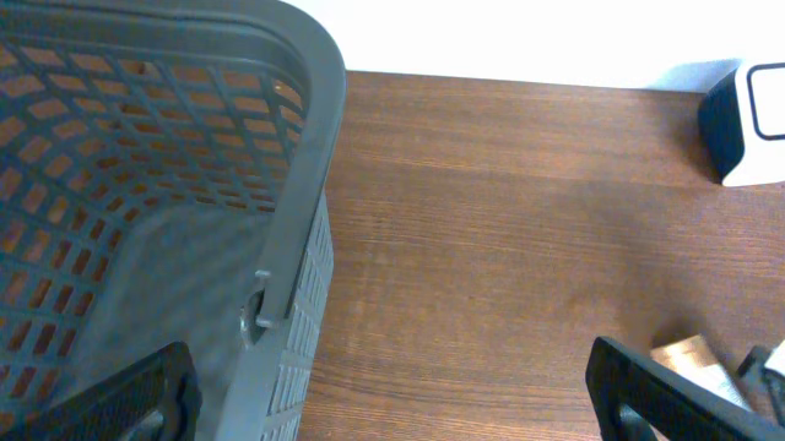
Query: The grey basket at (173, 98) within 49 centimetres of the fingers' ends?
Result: yep
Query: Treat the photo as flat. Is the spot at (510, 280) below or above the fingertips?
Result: above
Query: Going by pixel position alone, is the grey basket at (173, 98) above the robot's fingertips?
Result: yep
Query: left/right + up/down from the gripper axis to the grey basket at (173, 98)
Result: left 17.1 centimetres and up 2.3 centimetres
